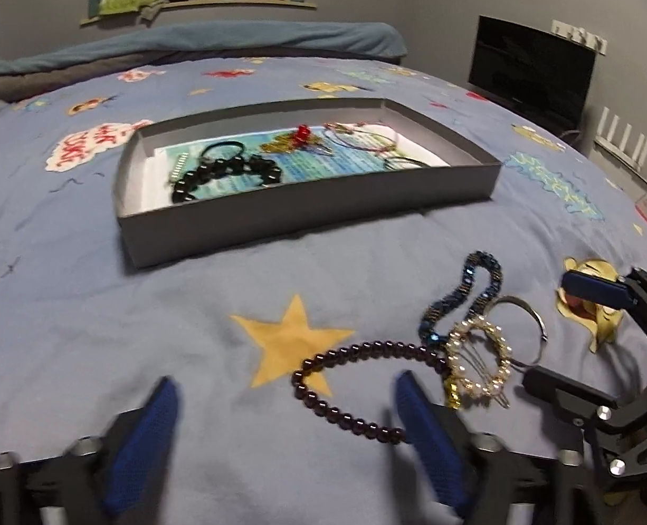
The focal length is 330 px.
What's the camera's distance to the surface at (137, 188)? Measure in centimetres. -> It's about 22.5 cm away.
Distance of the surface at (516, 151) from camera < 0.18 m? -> No.
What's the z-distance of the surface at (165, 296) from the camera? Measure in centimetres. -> It's about 14.5 cm away.
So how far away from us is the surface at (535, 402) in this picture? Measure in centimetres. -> Looks like 13.1 cm.
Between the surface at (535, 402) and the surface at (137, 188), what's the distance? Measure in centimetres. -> About 30.6 cm, straight-line.
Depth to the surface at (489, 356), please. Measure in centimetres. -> Somewhere near 14.5 cm.
